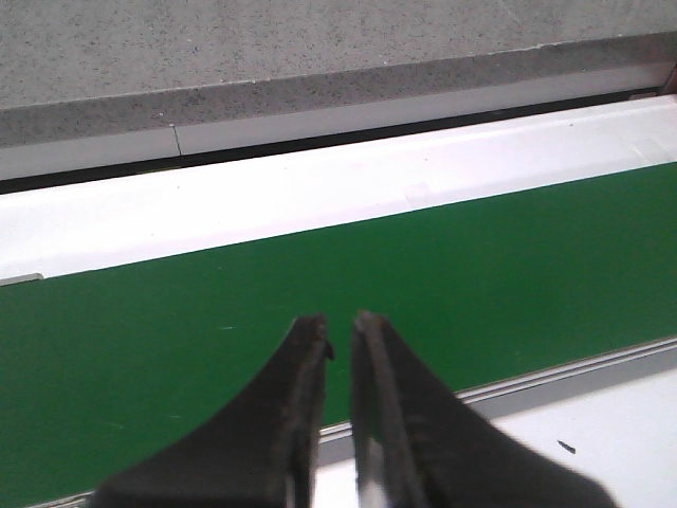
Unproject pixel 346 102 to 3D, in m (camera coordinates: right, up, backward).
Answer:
(0.007, 0.128, -0.517)

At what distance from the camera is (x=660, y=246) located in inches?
15.64

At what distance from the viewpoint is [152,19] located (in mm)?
533

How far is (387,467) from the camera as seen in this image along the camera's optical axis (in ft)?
0.26

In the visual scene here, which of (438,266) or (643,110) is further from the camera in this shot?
(643,110)

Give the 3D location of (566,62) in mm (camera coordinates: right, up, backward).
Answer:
(241, 178, -556)

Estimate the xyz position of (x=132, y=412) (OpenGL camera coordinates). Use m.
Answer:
(-0.120, -0.105, -0.303)

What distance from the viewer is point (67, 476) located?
279 mm

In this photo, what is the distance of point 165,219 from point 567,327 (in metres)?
0.35

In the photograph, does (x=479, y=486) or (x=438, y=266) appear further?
(x=438, y=266)

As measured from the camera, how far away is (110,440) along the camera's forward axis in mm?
292

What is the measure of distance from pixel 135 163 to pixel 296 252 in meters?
0.25

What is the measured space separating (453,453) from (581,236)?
37.6cm

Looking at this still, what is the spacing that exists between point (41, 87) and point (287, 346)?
1.489ft

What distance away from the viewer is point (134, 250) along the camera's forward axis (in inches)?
18.13

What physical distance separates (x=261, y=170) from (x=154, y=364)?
0.26 m

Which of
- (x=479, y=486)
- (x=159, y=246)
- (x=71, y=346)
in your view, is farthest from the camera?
(x=159, y=246)

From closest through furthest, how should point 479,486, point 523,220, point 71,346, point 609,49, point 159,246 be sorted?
1. point 479,486
2. point 71,346
3. point 523,220
4. point 159,246
5. point 609,49

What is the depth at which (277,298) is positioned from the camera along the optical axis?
35.6 centimetres

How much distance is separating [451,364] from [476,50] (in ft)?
1.10

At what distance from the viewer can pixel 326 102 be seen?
20.11 inches

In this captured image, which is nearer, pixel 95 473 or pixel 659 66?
pixel 95 473

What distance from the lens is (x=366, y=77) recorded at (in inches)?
19.75
